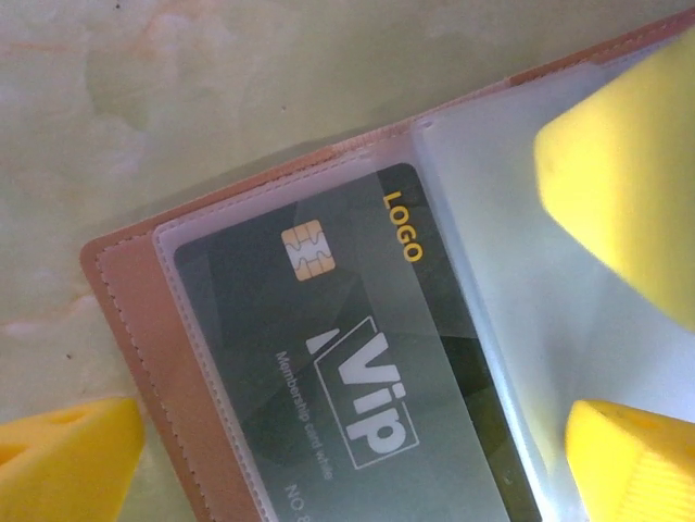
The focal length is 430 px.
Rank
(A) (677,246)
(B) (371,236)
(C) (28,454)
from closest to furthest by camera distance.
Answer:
(A) (677,246)
(C) (28,454)
(B) (371,236)

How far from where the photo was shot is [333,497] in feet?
0.309

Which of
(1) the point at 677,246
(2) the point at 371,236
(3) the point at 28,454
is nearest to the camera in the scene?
(1) the point at 677,246

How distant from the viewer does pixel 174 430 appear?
98 mm

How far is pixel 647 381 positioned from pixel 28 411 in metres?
0.141

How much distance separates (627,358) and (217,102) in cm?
11.2

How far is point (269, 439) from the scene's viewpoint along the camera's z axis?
0.307 ft

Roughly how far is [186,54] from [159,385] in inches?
3.03

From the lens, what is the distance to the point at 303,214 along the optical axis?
0.299ft

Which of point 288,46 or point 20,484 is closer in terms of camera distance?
point 20,484

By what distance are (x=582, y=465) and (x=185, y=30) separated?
12.9 cm

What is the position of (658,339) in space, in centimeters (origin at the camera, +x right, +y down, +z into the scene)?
(7.2, 1.8, 9.7)

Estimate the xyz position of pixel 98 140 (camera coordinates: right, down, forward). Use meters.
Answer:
(-0.057, -0.028, 0.097)

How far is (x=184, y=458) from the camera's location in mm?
98

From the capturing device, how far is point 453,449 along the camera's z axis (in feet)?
0.311

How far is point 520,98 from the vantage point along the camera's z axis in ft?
0.317

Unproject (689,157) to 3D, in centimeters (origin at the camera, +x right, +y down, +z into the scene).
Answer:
(3.3, -1.0, 4.1)

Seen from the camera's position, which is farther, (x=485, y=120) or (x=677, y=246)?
(x=485, y=120)

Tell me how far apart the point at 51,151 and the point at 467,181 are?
95mm

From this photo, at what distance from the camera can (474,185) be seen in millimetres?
94

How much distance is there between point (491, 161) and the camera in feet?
0.309

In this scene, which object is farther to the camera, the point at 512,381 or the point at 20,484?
the point at 512,381

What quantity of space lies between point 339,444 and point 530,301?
5.3 cm
